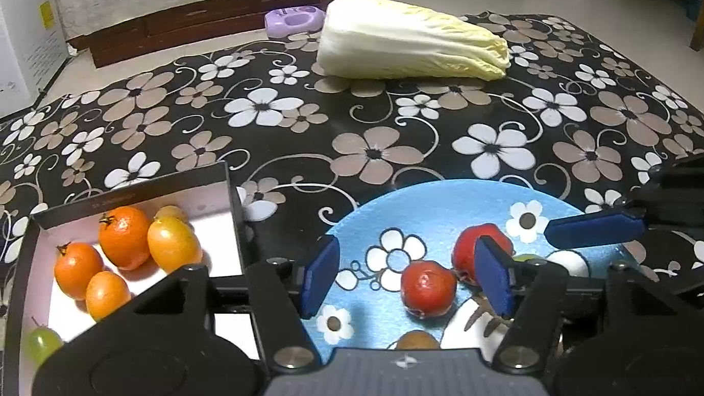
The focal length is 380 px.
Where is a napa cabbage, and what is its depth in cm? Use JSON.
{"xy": [408, 39], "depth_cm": 36.0}
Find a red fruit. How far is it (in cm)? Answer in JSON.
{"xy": [429, 288], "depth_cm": 18.5}
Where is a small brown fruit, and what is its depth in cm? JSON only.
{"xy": [415, 339], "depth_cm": 16.9}
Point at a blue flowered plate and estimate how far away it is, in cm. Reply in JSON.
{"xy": [449, 201], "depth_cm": 23.9}
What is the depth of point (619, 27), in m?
2.094
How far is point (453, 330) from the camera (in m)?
0.194
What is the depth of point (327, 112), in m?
0.351
